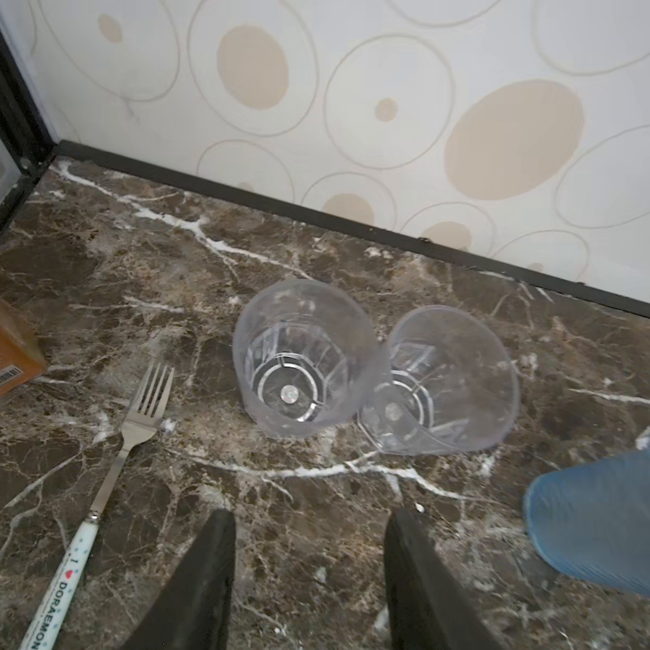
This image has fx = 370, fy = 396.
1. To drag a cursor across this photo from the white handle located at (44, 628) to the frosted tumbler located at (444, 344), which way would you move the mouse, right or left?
right
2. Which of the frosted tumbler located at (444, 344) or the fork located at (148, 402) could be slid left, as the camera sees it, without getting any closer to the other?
the fork
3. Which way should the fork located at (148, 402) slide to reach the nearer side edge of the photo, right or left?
left
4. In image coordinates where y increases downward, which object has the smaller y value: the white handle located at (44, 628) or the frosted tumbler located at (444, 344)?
the frosted tumbler
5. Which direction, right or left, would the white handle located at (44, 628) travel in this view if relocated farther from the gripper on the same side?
left
